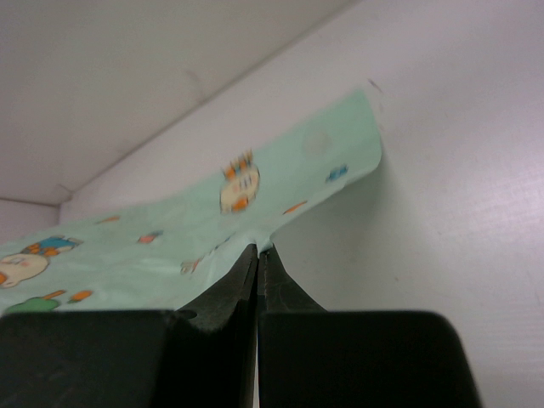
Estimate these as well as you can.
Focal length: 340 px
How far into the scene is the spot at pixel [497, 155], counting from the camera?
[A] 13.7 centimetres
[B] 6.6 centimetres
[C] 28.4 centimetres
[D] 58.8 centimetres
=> [C] 28.4 centimetres
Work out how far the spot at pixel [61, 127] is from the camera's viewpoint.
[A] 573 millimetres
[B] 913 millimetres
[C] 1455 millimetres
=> [A] 573 millimetres
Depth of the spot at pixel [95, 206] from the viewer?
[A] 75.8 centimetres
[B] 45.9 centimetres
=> [A] 75.8 centimetres
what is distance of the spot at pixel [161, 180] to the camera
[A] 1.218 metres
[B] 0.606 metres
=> [B] 0.606 metres
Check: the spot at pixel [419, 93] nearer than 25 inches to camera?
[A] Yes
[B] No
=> [A] Yes
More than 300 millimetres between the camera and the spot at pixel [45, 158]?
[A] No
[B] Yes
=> [B] Yes
